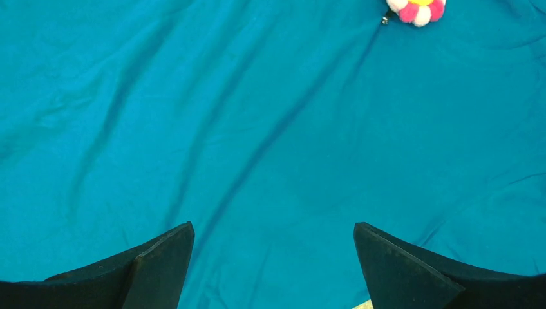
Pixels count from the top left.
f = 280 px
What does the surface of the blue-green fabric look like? It is a plain colour with soft wrinkles and creases running across it.
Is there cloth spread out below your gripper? Yes, there is.
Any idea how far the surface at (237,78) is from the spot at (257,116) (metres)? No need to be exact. 0.04
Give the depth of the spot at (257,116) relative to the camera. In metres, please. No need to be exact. 0.25
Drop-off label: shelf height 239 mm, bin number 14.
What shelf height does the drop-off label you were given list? The label lists a shelf height of 239 mm.
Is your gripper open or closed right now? My gripper is open, with a wide gap between its two black fingers.
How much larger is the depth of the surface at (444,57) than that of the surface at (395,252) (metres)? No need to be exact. 0.16
